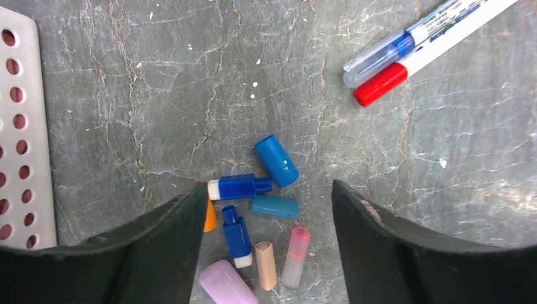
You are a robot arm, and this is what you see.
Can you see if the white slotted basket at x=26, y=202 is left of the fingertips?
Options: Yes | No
Yes
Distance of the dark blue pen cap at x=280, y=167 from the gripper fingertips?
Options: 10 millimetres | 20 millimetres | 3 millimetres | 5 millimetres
20 millimetres
